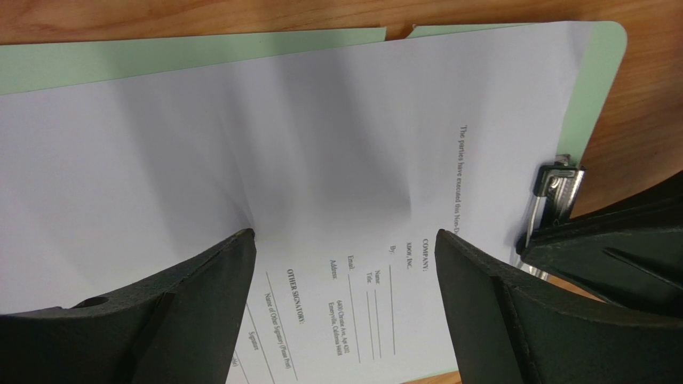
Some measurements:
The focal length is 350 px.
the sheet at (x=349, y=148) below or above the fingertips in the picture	above
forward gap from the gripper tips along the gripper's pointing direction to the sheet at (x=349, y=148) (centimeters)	2.9
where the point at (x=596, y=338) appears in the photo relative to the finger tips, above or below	below
